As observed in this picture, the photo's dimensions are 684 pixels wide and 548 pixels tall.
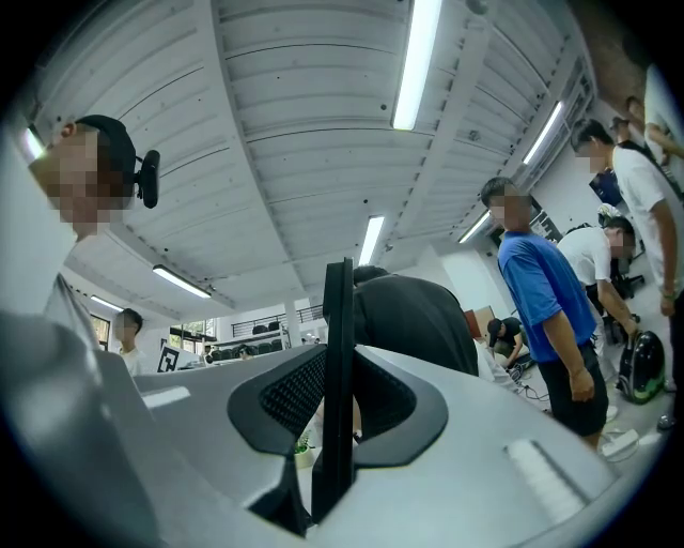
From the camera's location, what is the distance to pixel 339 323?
109mm

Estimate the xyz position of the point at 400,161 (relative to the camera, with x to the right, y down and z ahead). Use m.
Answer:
(0.669, -1.281, 1.652)

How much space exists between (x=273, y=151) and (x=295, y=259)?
172.0cm

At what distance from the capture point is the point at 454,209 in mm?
2785

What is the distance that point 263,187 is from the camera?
59.70 inches

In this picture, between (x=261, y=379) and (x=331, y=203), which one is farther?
(x=331, y=203)

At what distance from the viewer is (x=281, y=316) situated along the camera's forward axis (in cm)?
485.6

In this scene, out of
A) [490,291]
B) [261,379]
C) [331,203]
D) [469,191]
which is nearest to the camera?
[261,379]

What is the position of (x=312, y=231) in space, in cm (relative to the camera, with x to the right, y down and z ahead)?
(-46.8, -56.2, 236.5)

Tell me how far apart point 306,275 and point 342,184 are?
222.9cm

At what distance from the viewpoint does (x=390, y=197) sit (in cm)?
215.9

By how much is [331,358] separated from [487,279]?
4936mm

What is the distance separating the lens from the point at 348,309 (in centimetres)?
11.3

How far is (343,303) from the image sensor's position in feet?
0.381

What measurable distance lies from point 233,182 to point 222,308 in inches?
140.57

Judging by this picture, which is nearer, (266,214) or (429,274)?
(266,214)

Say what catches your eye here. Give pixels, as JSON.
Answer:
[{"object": "green plant", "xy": [304, 443]}]

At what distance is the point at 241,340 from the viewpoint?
300.4 cm
